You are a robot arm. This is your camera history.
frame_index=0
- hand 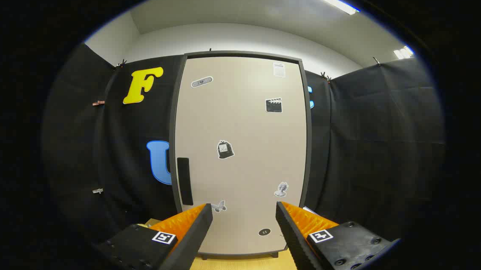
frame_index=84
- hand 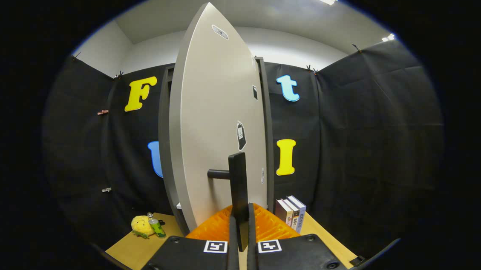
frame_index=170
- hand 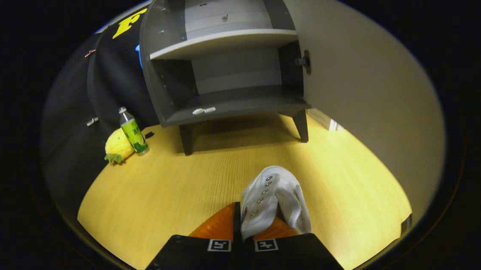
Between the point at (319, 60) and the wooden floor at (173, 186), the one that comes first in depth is the point at (319, 60).
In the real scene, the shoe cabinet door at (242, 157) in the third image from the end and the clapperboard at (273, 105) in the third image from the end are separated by 7 inches, point to point.
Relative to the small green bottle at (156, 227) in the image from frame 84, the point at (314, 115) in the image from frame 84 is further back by 22 inches.
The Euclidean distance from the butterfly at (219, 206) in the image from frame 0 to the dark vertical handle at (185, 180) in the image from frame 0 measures 5 inches.
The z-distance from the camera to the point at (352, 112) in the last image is 5 inches.
